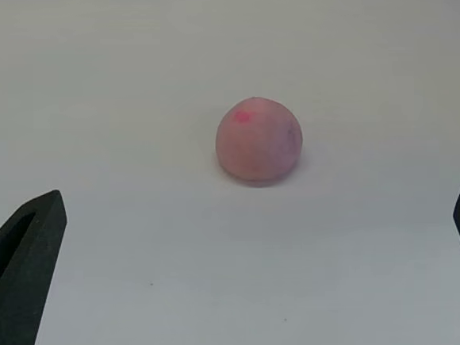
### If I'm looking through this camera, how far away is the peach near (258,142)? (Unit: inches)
13.7

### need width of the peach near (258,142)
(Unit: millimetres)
60

